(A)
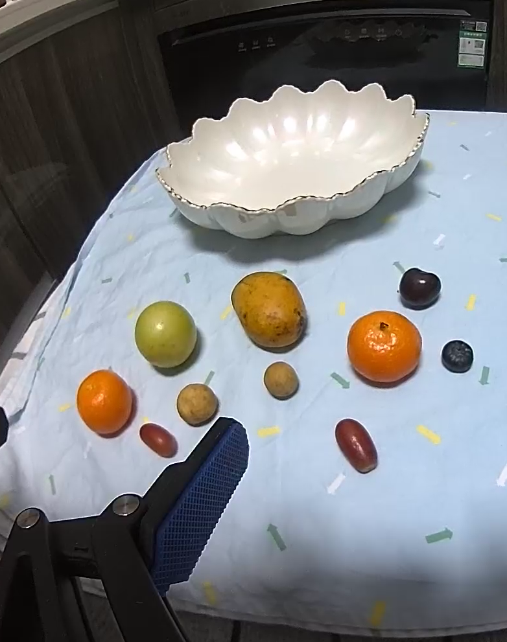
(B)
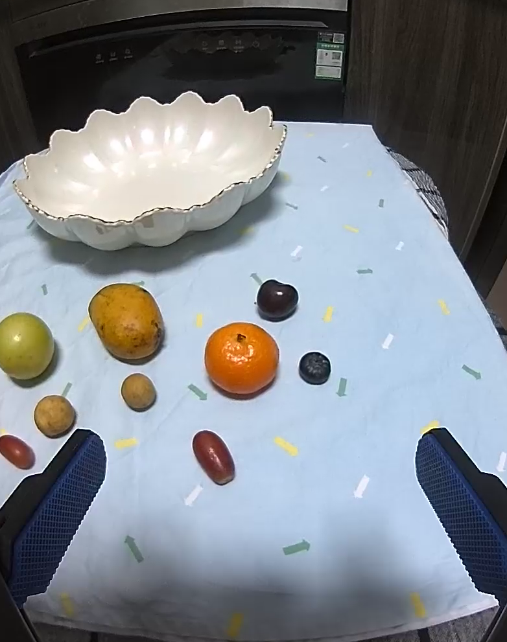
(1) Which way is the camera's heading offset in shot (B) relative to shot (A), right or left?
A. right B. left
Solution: A
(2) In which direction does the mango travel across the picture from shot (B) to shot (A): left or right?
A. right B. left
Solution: A
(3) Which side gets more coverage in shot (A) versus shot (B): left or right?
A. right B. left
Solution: B
